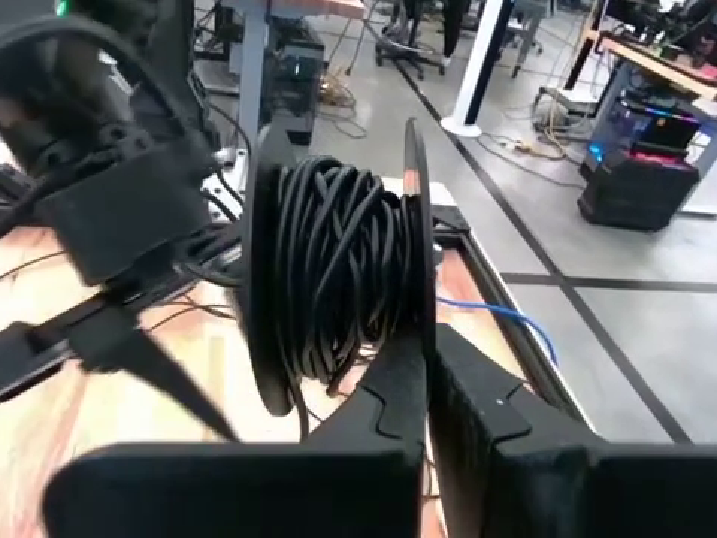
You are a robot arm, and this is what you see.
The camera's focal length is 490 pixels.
Which is closer to the camera if you compare the point at column 450, row 305 and the point at column 695, row 245?
[A] the point at column 695, row 245
[B] the point at column 450, row 305
[B]
Along the viewing direction, how far away is the point at column 613, row 417?
[A] 0.97 m
[B] 0.40 m
[C] 1.51 m
[D] 0.62 m
[C]
How far apart, point to point, are the point at column 683, row 44 and the point at column 605, row 174?
[A] 1.25 m
[B] 2.26 m
[A]
